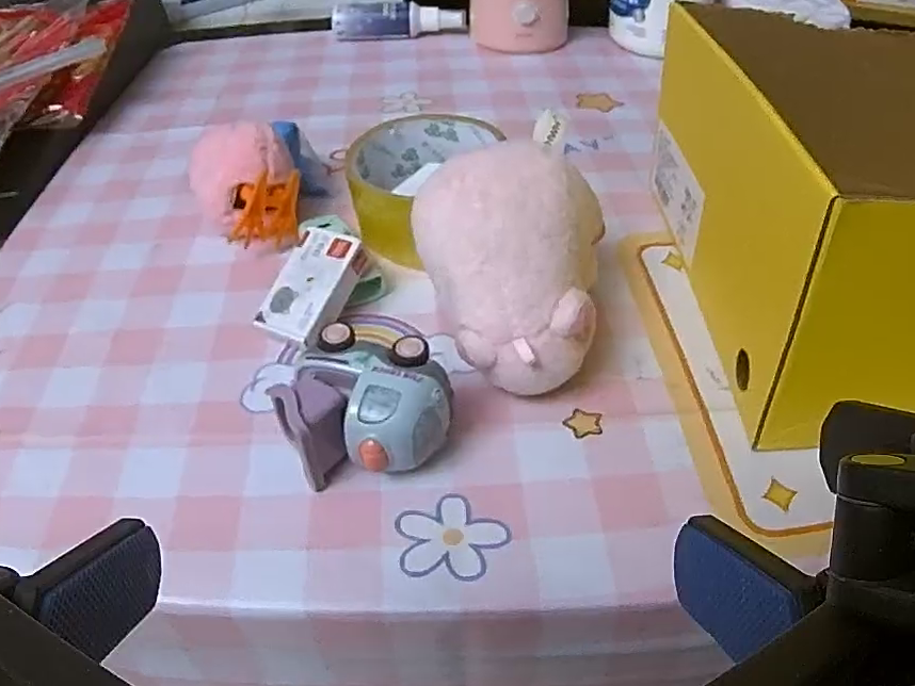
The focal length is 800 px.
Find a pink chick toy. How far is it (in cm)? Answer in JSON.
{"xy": [509, 225], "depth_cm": 30.7}
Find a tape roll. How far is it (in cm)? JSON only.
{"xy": [390, 152], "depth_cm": 44.2}
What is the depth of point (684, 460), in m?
0.30
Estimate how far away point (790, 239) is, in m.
0.26
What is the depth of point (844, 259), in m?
0.24
